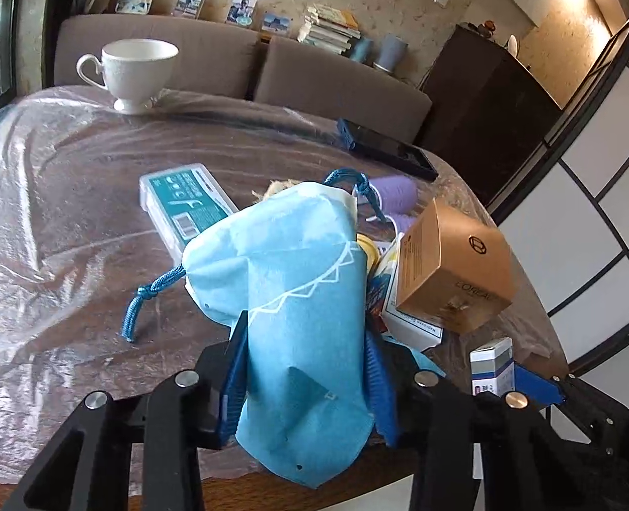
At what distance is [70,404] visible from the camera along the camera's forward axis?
10.7 cm

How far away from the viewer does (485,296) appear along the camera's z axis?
147 millimetres

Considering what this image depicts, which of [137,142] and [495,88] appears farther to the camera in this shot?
[495,88]

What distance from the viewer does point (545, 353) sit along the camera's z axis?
28.6 centimetres

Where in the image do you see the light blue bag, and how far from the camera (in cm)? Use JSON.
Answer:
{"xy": [303, 317], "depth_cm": 9.8}

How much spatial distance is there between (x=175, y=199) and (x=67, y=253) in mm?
84

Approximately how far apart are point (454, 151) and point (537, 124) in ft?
2.294

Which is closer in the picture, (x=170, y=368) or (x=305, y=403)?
(x=305, y=403)

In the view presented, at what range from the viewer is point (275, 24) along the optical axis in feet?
3.960

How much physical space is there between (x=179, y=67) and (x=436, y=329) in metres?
1.356

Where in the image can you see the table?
(31,272)

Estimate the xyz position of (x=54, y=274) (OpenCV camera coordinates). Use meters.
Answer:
(-0.160, 0.013, 0.141)

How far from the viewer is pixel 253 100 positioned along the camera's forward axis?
131.1 cm

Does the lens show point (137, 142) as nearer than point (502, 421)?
No

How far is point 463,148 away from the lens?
1565 mm

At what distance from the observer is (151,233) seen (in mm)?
192

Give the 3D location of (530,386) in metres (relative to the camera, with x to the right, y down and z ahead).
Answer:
(0.160, 0.097, 0.174)

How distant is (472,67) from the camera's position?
4.312ft

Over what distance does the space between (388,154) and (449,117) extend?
1437 millimetres
